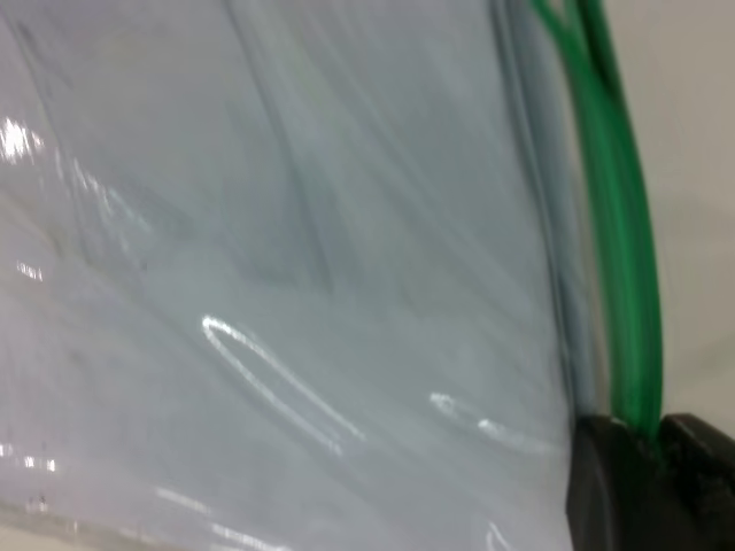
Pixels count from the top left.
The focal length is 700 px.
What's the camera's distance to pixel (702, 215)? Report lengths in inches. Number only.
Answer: 7
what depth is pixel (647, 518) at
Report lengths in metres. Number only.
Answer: 0.09
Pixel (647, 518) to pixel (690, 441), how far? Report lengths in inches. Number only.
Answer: 1
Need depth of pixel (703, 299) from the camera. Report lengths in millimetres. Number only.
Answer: 180
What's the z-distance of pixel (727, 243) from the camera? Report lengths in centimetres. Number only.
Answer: 18
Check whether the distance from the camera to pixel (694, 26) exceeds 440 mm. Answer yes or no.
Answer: no
